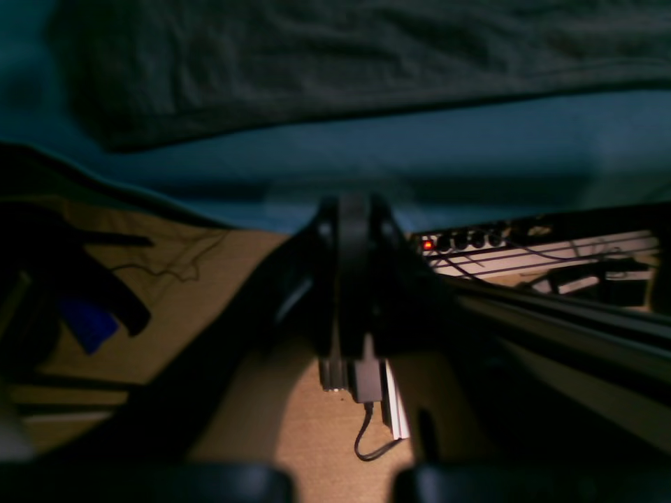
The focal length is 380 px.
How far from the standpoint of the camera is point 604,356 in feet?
0.60

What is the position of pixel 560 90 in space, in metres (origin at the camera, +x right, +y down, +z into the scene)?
(0.117, -0.084, 0.192)

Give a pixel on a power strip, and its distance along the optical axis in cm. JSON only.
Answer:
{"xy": [479, 242], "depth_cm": 97.8}

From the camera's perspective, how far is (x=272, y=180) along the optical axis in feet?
0.63

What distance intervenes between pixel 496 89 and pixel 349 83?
7.5 centimetres

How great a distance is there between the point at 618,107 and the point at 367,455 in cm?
96.1

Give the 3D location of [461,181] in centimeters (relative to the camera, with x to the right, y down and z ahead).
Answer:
(6.7, -3.7, 19.8)

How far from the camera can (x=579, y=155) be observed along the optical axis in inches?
7.63

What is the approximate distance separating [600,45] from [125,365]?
3.539 feet

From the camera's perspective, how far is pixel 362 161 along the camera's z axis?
0.19 metres

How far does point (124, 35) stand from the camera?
18.7 cm

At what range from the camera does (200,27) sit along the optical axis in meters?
0.19

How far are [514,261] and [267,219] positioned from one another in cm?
93.3

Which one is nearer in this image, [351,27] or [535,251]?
[351,27]

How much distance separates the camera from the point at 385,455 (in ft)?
3.11

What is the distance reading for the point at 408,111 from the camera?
0.19 meters

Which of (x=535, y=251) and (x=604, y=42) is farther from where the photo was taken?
(x=535, y=251)
